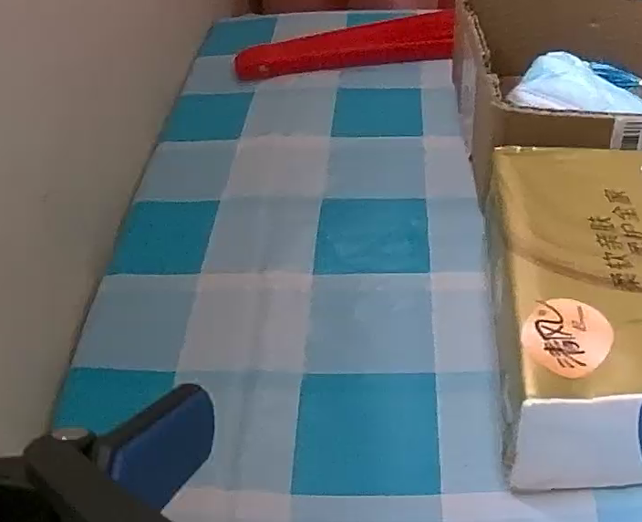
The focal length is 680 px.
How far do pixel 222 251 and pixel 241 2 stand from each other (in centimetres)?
37.1

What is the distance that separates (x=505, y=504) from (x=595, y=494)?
0.110 ft

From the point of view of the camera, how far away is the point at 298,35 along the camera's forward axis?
495 millimetres

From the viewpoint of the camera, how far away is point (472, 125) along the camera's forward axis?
352mm

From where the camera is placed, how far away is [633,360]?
7.60 inches

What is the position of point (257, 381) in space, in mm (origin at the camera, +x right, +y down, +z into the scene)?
(-27, 50, 279)

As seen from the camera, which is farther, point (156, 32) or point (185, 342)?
point (156, 32)

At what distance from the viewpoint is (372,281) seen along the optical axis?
1.023 feet

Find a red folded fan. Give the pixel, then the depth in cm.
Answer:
(344, 48), 45.2 cm

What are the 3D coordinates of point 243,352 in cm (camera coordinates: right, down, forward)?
(-3.4, 3.9, 29.0)

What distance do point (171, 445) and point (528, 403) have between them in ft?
0.375

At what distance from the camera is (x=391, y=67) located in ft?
1.482

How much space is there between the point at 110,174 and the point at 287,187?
0.096 metres

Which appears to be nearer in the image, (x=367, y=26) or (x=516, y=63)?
(x=516, y=63)

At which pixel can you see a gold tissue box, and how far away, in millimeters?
[617, 313], 206 millimeters

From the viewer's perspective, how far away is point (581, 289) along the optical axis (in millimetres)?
215

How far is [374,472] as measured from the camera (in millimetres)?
243

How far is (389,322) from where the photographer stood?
294 millimetres

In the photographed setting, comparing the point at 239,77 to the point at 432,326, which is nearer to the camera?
the point at 432,326
